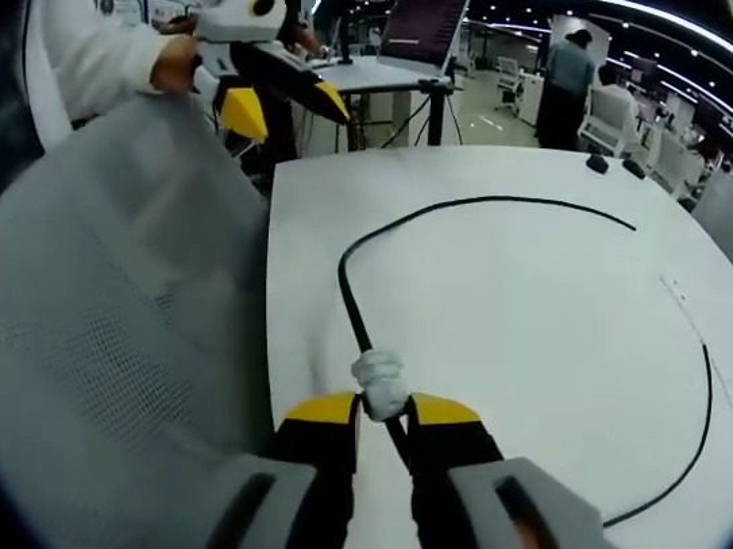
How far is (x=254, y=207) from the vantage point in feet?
1.23

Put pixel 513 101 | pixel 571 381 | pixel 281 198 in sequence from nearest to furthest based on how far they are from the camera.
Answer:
pixel 571 381 → pixel 281 198 → pixel 513 101

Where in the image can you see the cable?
(465, 201)

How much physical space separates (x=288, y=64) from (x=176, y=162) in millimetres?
158

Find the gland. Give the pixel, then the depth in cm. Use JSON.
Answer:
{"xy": [384, 383], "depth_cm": 11.6}

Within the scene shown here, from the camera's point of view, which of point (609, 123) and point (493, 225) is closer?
point (493, 225)

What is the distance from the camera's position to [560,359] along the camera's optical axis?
221 mm

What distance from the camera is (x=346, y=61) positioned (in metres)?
1.15

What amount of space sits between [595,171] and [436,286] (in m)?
0.64

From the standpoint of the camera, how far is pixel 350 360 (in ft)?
0.78

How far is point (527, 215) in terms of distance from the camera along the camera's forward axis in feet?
1.25

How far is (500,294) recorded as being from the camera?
11.04 inches

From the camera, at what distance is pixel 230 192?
1.078 ft

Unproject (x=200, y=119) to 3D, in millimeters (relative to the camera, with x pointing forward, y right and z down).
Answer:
(287, -223, -200)

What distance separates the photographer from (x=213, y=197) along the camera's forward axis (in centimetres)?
29.4

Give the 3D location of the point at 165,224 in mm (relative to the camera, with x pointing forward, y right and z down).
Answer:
(216, -190, -45)

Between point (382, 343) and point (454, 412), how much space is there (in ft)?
0.52

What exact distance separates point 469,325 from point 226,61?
12.99 inches

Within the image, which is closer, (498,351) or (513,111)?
(498,351)
